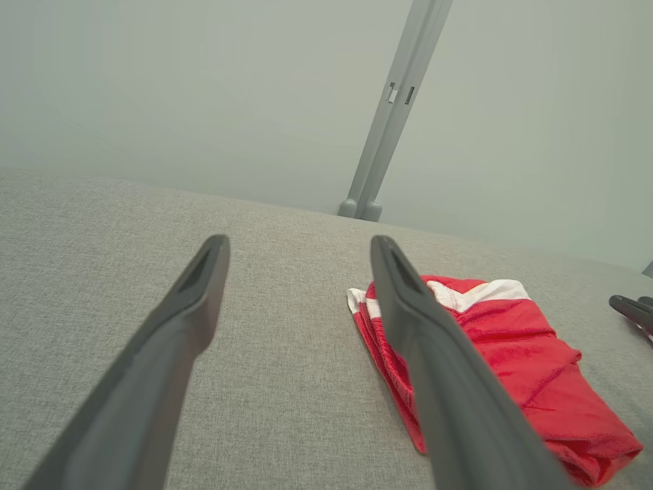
camera to the point at (158, 194) longer than camera to the point at (62, 9)? Return a boolean. false
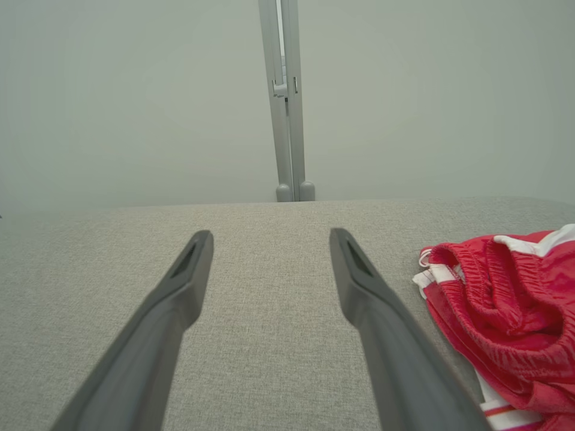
camera to the point at (483, 255) longer than camera to the point at (163, 245)? Return a boolean. false
